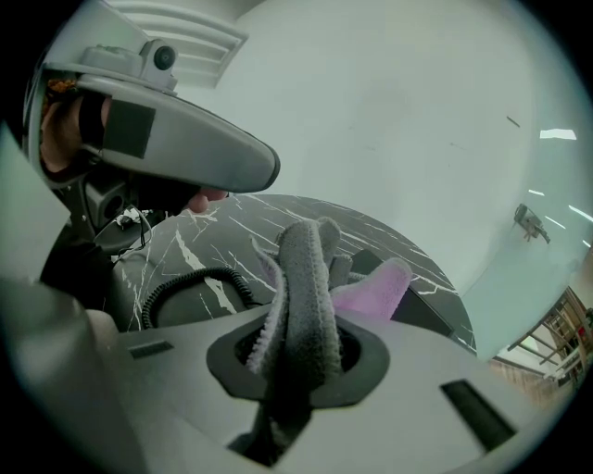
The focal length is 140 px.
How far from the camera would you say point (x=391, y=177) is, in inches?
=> About 21.8 inches from the camera.
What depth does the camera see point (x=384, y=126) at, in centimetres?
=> Point (x=384, y=126) sits about 48.5 centimetres away.
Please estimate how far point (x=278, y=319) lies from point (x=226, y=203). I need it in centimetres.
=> 47.8 centimetres or so.
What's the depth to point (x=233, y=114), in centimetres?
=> Approximately 96.9 centimetres.
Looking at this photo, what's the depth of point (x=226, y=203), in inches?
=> The depth is 17.7 inches.
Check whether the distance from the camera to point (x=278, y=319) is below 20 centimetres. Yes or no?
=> Yes
